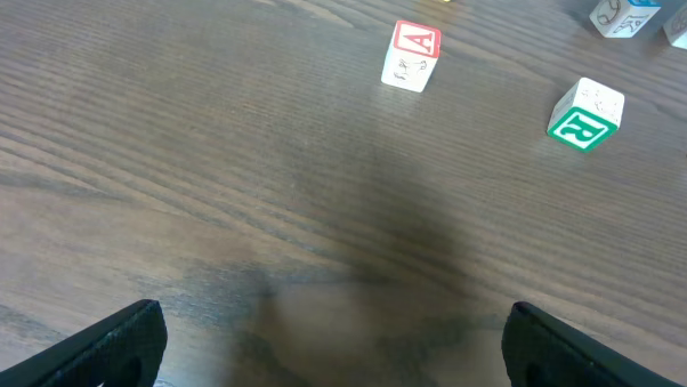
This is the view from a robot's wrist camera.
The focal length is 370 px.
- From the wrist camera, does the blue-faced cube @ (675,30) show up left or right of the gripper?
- Right
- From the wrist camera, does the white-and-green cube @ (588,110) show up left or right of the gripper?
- Right
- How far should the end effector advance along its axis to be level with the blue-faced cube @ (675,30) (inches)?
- 11.2 inches
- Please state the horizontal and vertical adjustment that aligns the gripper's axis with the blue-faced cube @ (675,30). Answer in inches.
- 11.9 inches right, 2.2 inches up
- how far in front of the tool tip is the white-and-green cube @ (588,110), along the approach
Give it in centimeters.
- 15.4 centimeters
